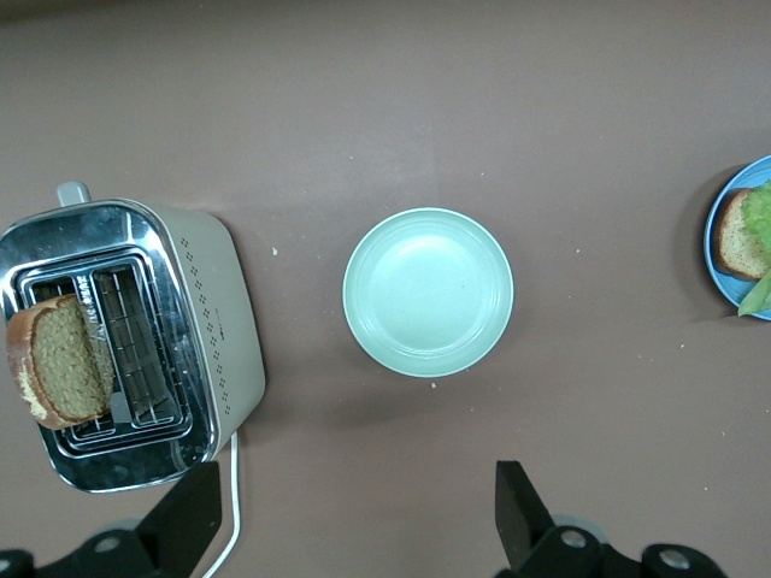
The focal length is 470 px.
Q: which is further from the gripper's fingertips, the mint-green plate at pixel (x=429, y=282) or the slice? give the object's name.
A: mint-green plate
Q: quick one: does the toaster have to move left or right to line up with the gripper?
A: right
Q: Toward the slice in the image: is the toaster moved up or down?
A: down
Q: relative to the camera, is the toaster farther or closer than the mint-green plate at pixel (x=429, y=282)?
A: closer
